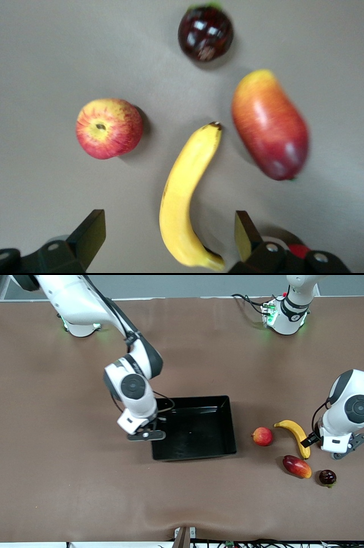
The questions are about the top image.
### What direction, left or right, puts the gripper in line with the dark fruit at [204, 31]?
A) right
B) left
A) right

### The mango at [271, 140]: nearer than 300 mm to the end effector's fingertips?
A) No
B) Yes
B) Yes

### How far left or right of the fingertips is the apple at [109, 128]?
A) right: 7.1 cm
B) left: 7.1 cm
B) left: 7.1 cm

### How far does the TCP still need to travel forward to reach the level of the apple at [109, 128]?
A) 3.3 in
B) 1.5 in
A) 3.3 in

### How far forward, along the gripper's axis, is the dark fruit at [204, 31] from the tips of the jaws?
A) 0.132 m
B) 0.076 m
B) 0.076 m

